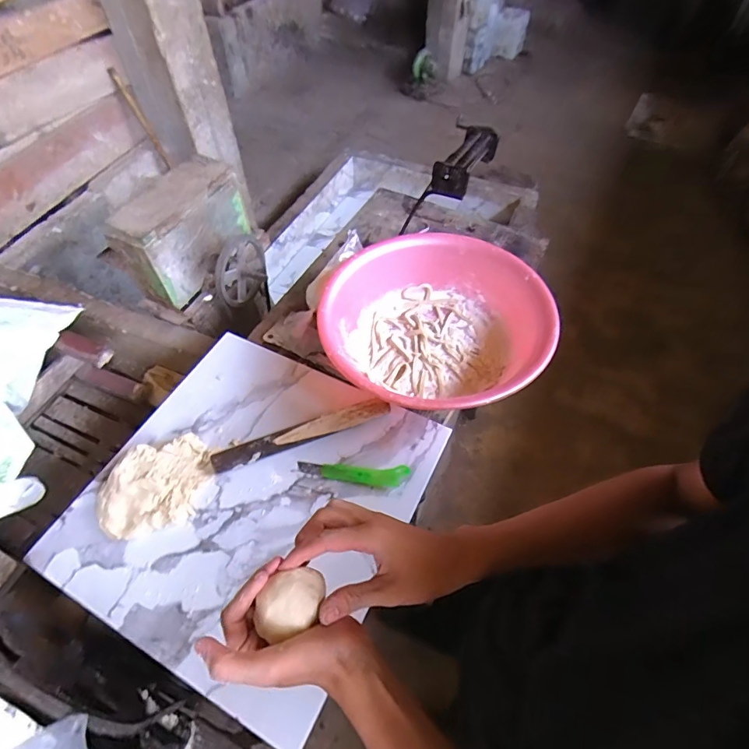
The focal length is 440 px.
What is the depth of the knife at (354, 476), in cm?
72.1
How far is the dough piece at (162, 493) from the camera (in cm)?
70.9
